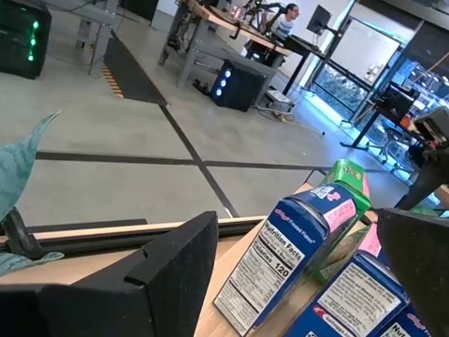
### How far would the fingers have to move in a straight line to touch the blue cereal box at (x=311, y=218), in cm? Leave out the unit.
9.4

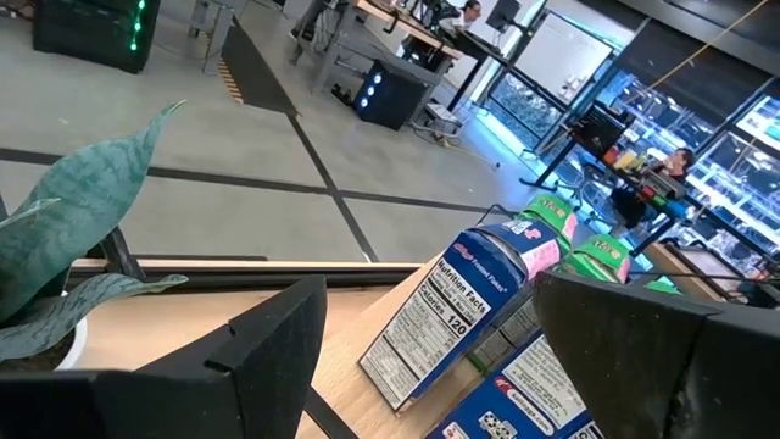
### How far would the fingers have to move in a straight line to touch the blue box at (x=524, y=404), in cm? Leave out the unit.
13.3

